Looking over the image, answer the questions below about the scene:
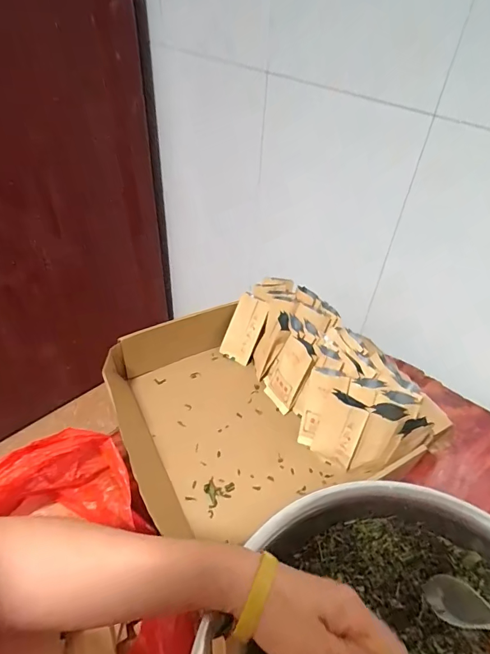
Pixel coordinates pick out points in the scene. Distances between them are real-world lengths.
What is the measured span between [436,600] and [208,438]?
0.30m

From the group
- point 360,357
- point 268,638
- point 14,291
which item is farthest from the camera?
point 14,291

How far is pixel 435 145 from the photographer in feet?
1.69

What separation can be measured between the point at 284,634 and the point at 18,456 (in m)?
0.27

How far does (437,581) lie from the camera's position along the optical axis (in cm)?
35.1

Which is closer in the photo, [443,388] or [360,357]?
[360,357]

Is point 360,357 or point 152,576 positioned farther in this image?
point 360,357

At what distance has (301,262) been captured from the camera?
42.11 inches

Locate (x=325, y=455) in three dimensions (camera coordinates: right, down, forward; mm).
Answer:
(101, 162, 499)

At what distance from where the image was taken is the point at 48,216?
0.85 meters

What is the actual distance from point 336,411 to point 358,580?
184 mm

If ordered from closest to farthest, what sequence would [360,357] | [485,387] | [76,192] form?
[360,357], [485,387], [76,192]

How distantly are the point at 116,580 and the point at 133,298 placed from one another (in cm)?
89.8

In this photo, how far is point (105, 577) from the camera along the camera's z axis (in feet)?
0.94

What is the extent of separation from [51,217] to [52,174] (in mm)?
140

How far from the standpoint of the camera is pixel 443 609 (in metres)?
0.34

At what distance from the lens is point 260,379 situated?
0.61 m

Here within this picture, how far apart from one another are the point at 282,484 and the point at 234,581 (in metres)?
0.23

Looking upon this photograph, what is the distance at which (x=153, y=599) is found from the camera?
11.26 inches

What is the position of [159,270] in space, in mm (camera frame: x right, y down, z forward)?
(-229, -151, 1065)

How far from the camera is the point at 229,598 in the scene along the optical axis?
0.27 meters

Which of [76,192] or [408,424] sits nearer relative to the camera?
[408,424]

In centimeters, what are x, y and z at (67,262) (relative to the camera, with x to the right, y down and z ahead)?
(-43.2, -15.8, 96.8)
